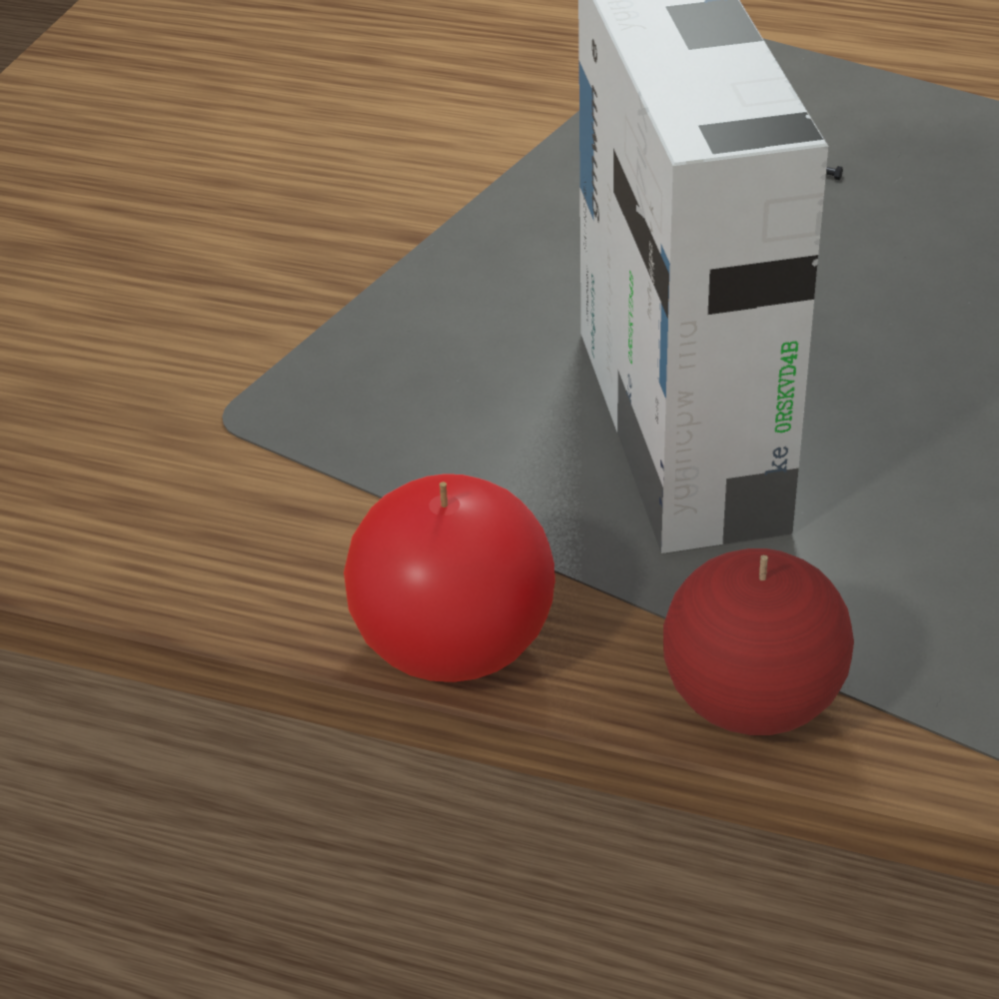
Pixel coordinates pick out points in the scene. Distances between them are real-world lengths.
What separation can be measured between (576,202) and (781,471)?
0.276 meters

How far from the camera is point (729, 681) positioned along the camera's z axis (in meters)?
0.669

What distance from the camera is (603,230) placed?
0.804 m

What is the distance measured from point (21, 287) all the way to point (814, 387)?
398mm

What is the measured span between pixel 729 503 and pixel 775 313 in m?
0.094

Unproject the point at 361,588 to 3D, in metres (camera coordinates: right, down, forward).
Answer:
(-0.051, 0.033, 0.701)

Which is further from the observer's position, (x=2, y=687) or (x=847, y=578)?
(x=2, y=687)

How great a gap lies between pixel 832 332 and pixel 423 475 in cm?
21.5

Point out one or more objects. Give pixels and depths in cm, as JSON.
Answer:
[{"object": "box", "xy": [698, 261], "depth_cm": 68.9}]

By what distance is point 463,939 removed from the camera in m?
1.767

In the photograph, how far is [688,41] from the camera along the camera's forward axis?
2.381ft

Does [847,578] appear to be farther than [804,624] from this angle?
Yes

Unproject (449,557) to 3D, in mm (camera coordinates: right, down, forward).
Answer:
(-18, 21, 687)

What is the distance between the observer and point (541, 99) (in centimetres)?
107.2

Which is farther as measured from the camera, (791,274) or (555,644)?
(555,644)

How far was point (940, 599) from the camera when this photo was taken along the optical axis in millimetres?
758

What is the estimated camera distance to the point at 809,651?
0.667 m

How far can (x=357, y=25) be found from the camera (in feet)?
3.762
